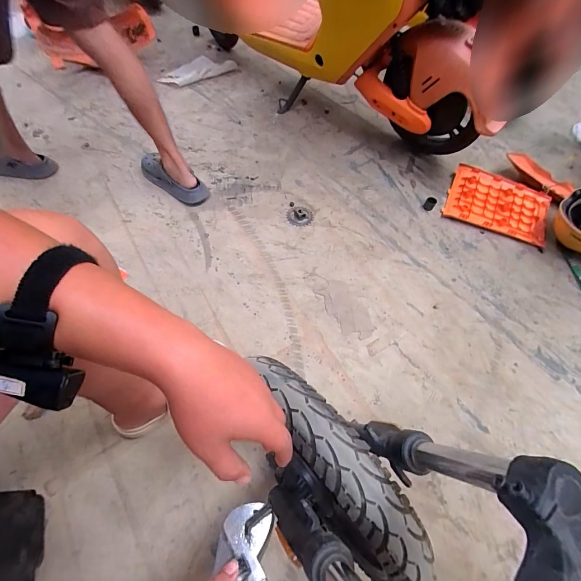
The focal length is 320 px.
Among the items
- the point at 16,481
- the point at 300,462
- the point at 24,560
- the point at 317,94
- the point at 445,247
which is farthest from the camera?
the point at 317,94

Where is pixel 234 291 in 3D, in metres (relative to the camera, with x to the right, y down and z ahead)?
(-0.155, 0.002, 0.870)

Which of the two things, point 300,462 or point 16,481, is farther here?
point 16,481

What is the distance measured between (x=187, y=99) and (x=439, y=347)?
50.44 inches

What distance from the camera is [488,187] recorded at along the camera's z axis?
3.705 feet

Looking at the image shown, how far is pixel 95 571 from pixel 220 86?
1.52 m

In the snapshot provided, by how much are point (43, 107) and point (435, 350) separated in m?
1.57

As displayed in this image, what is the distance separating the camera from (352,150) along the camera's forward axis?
121.6 centimetres

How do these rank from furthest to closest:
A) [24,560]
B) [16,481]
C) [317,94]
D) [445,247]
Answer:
[317,94] > [445,247] > [16,481] > [24,560]

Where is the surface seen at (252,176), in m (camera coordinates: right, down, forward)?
(-0.133, -0.398, 1.099)

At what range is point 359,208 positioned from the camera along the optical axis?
1.05 m

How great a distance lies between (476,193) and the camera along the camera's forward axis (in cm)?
110.3

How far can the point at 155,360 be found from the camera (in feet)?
0.76

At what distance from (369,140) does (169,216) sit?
818 mm

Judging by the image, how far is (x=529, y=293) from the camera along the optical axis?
0.92 metres

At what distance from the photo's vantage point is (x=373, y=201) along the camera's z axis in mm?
1081

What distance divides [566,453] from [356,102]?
4.739 feet

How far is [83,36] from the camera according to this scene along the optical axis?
710mm

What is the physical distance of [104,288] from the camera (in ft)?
0.79

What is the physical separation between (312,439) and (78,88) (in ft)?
5.06

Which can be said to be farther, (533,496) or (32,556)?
(32,556)

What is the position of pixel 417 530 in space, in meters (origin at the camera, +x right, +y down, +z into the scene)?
(0.133, 0.252, 0.332)

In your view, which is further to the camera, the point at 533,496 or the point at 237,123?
the point at 237,123
